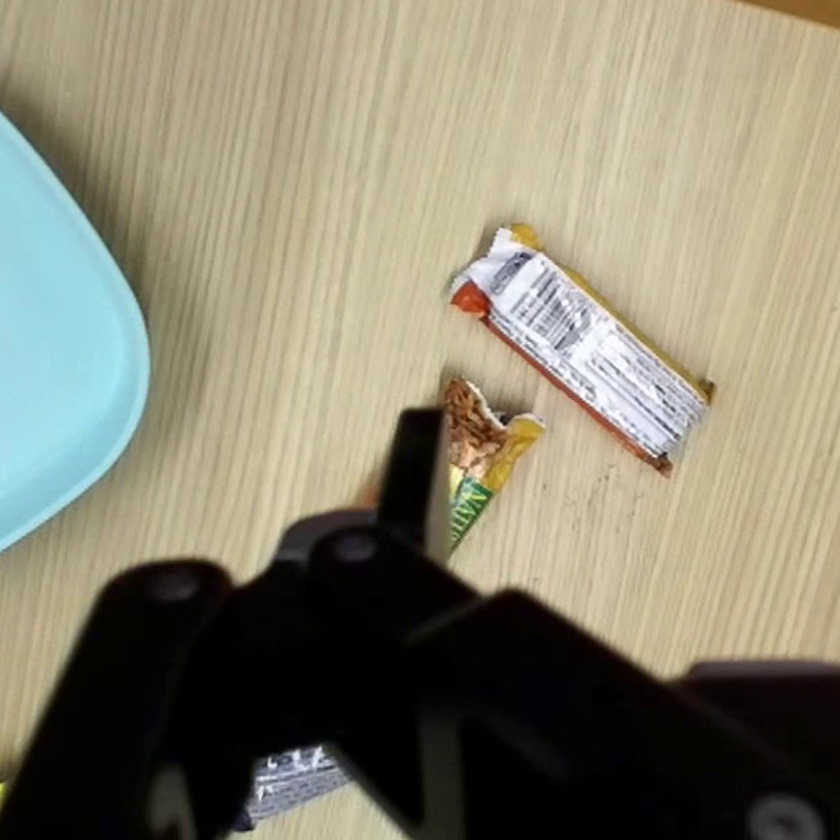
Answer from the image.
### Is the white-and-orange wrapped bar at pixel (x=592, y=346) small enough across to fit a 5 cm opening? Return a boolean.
True

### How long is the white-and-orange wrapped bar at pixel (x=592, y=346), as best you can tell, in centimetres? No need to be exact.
Approx. 12 cm

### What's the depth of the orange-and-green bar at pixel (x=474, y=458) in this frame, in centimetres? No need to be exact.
Approx. 41 cm

